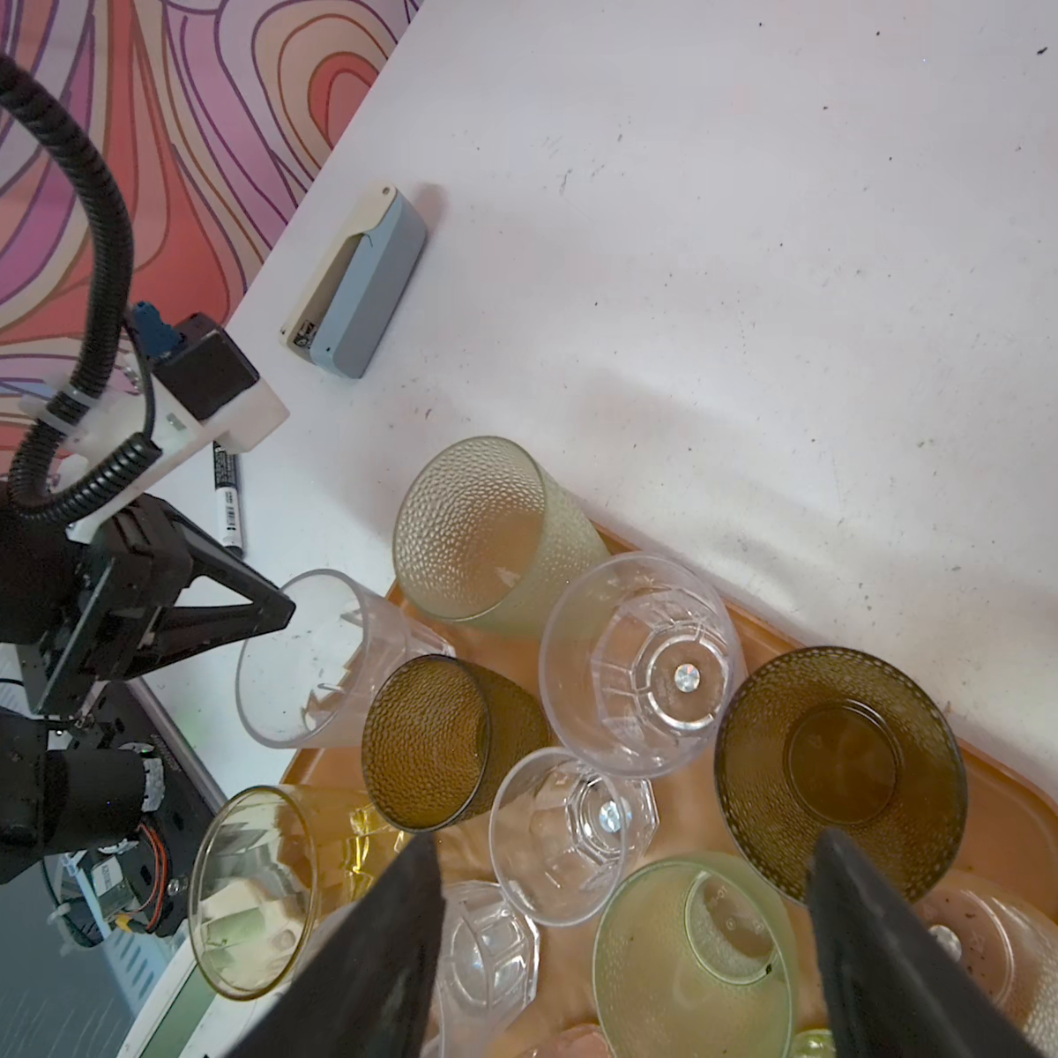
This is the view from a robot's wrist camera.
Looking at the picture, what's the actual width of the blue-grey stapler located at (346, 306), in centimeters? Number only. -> 6.6
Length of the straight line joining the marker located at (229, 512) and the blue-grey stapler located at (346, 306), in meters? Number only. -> 0.186
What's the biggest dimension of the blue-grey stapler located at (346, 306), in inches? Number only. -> 5.6
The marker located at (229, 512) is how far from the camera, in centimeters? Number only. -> 48.8
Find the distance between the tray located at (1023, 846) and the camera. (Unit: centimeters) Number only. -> 24.3
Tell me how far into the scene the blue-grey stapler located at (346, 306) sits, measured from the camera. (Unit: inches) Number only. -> 18.4
